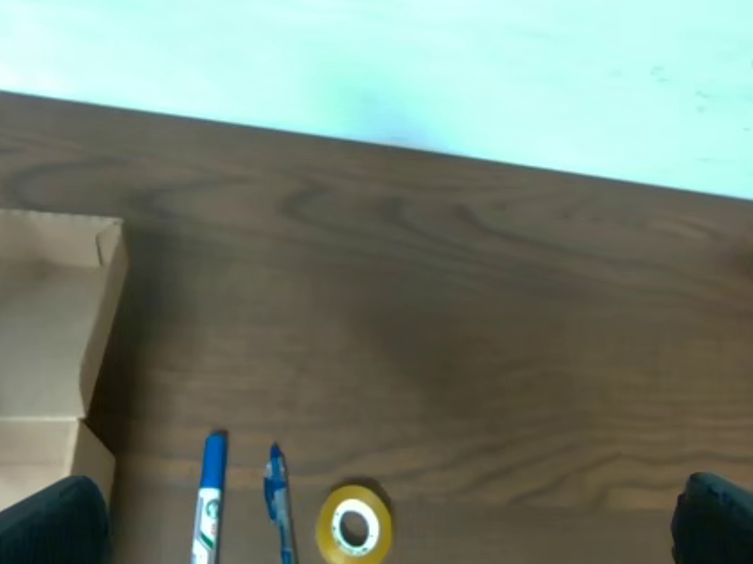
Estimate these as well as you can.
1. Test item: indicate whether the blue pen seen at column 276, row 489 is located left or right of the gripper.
left
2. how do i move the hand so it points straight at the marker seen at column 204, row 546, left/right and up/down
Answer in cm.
left 12.4; down 23.9
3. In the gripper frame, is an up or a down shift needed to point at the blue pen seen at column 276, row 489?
down
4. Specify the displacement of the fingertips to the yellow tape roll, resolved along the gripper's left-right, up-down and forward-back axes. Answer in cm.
left 2.5; down 25.3; forward 22.7
